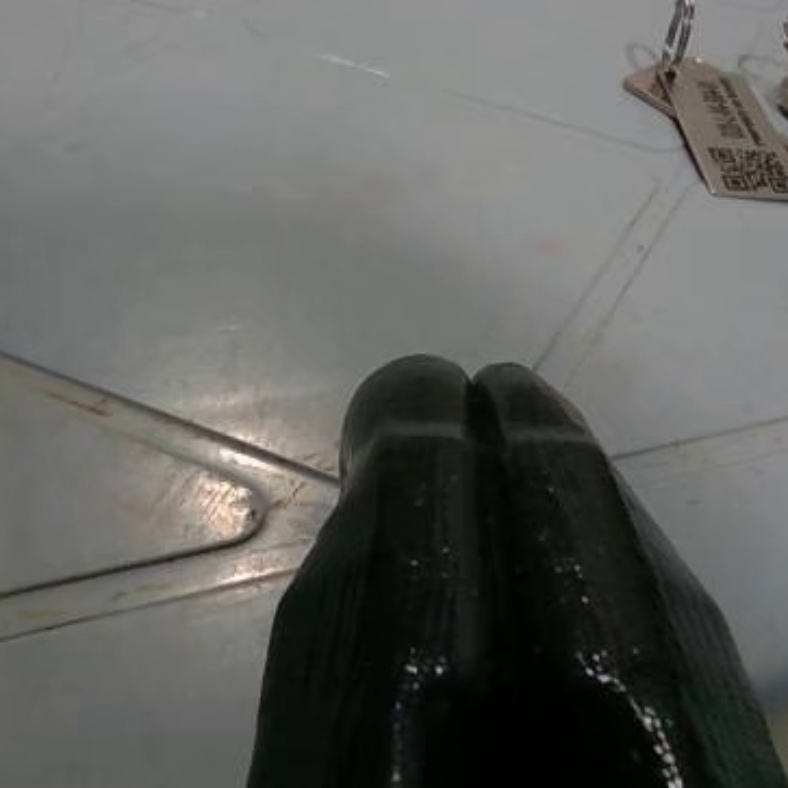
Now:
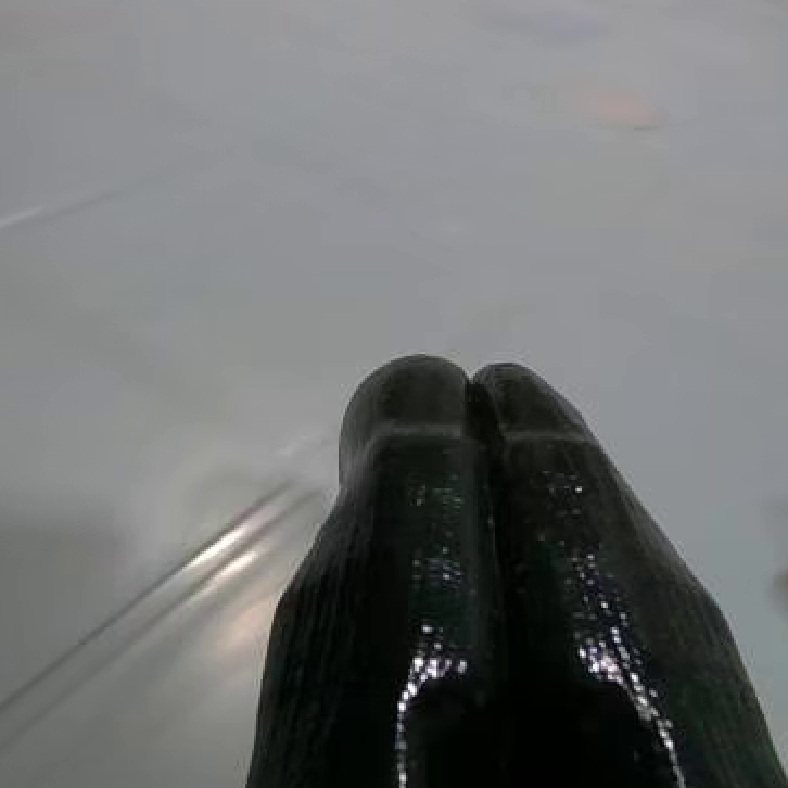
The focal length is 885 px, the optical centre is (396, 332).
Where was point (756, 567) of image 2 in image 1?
[594, 72]
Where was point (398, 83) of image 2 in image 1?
out of view
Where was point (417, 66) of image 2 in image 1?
out of view
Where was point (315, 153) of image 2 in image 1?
out of view
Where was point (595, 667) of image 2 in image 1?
on the gripper
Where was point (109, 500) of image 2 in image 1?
out of view
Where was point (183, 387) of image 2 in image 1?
out of view
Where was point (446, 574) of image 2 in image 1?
on the gripper
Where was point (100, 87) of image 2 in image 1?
out of view
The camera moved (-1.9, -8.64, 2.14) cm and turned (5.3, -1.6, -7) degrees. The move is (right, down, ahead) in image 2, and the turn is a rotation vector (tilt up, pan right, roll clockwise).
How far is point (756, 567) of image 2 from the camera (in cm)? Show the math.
Same point in image 1: (594, 72)
Lens distortion: small
Without the rotation = (594, 72) rotated by (-5.3, 1.6, 7) degrees = (641, 184)
Shift in y = 184 − 567 = -383 px
Pixels from centre = 184 − 332 = -148 px
Depth = (focal length × move down − pixels from centre × move ahead) ÷ shift = (885 × (-8.64) − (-148) × 2.14) ÷ (-383) = (-7646.4 − (-316.72)) ÷ (-383) = -7329.68 ÷ (-383) = 19.1 cm
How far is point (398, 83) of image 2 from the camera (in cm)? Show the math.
Same point in image 1: out of view, so can't triangulate
Depth ≈ 36.8 cm
